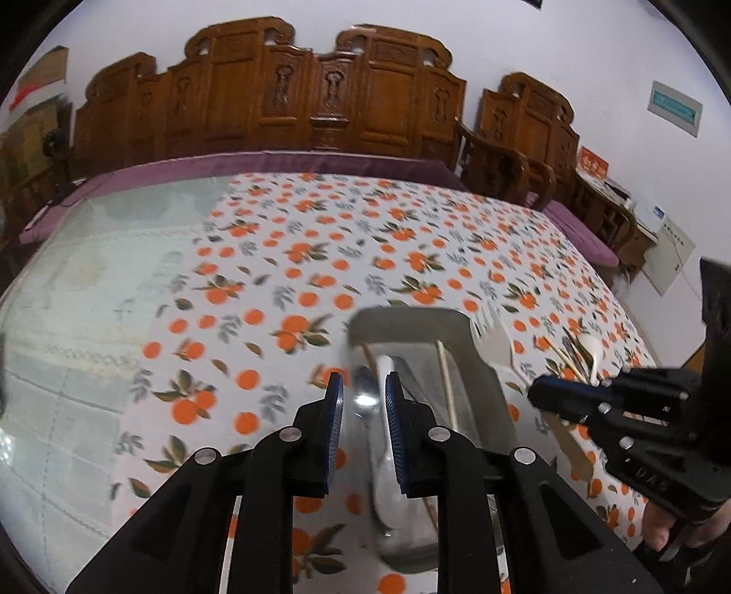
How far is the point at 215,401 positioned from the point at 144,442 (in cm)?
8.4

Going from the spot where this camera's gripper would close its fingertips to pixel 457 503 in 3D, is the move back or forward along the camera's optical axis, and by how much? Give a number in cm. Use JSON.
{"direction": "back", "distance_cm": 7.9}

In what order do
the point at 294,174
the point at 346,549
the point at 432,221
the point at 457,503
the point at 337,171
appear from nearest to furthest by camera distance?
the point at 457,503
the point at 346,549
the point at 432,221
the point at 294,174
the point at 337,171

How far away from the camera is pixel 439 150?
111.2cm

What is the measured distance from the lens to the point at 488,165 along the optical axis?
2.798 feet

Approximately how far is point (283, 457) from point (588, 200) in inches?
68.50

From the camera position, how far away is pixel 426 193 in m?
0.581

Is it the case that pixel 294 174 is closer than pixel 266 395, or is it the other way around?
pixel 266 395

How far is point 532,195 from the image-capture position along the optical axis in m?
0.834

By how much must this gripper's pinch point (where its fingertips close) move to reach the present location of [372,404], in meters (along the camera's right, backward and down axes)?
(0.006, -0.099, 0.044)

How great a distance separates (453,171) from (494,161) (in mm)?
318

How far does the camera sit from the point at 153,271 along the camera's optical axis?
1.011ft

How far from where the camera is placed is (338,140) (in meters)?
1.047

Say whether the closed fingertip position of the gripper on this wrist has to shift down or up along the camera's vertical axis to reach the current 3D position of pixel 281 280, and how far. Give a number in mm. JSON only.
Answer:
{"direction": "up", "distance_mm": 71}

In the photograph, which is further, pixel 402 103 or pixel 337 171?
pixel 402 103

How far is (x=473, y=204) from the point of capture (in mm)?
595

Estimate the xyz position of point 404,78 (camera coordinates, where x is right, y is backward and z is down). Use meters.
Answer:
(0.174, -0.912, -1.017)

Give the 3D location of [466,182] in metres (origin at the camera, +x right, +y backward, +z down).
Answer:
(0.410, -0.996, -0.517)

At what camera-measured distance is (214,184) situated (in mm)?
494

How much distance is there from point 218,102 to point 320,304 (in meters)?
1.212

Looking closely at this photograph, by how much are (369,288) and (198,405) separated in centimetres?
23.2

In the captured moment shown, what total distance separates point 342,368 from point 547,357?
0.859 ft

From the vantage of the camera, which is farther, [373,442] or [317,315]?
[317,315]

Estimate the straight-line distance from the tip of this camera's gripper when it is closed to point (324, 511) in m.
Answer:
0.125

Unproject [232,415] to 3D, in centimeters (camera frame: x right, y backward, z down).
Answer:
(-11.3, -20.9, 8.9)

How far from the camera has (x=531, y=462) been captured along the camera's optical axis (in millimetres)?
61

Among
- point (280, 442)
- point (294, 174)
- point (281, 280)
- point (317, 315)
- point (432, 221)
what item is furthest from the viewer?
point (294, 174)
